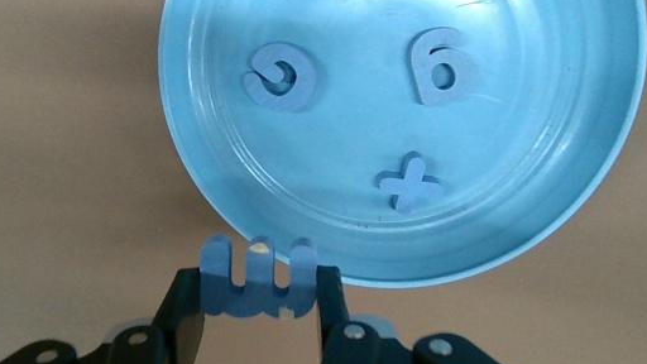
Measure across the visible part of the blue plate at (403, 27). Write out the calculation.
Real span ~ 19.4 cm
Edge pixels: (159, 49), (646, 49)
Span in the image = 646 - 159 = 487 px
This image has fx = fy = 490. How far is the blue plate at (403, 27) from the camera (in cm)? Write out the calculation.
Distance from the camera = focal length * real span / span in the image = 490 * 19.4 / 487 = 19.5 cm
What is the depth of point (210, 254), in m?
0.149
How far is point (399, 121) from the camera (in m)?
0.224
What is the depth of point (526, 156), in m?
0.217
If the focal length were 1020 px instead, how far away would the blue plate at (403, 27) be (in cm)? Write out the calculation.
Distance from the camera = focal length * real span / span in the image = 1020 * 19.4 / 487 = 40.6 cm
